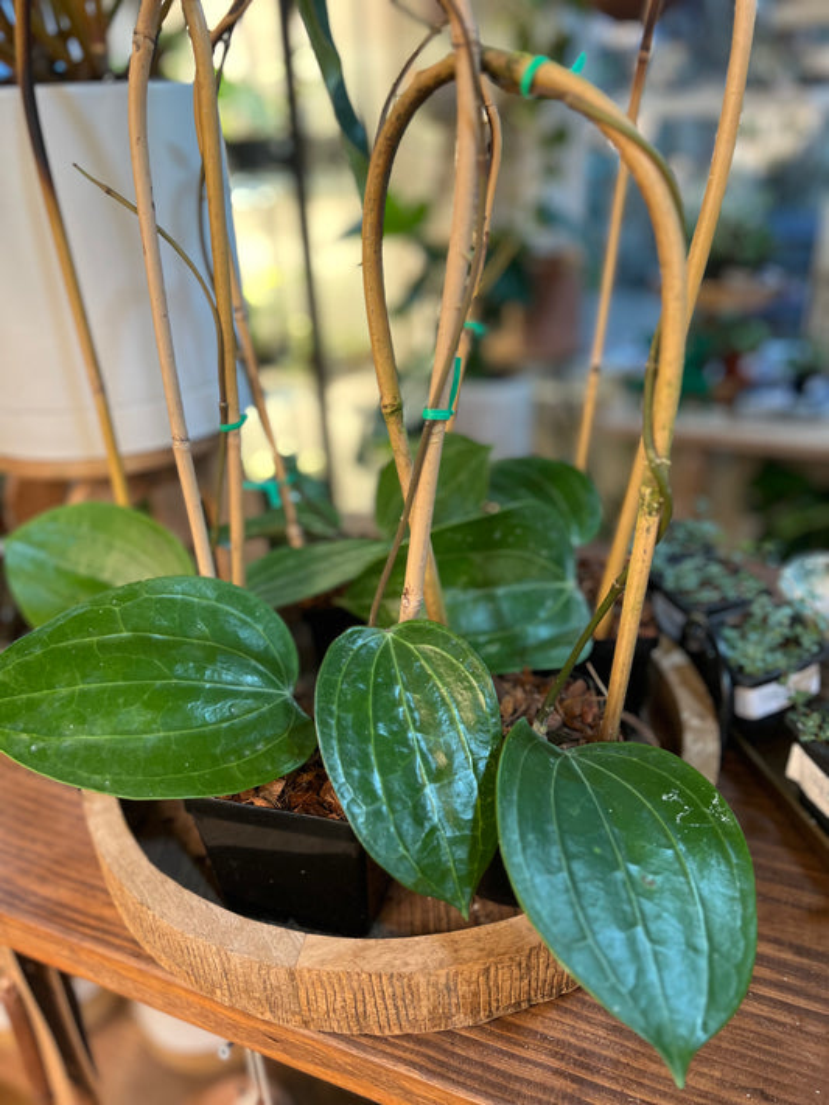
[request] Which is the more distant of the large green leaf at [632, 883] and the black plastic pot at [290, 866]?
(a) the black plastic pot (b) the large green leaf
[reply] a
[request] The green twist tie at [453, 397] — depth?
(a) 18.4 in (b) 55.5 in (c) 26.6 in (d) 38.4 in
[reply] a
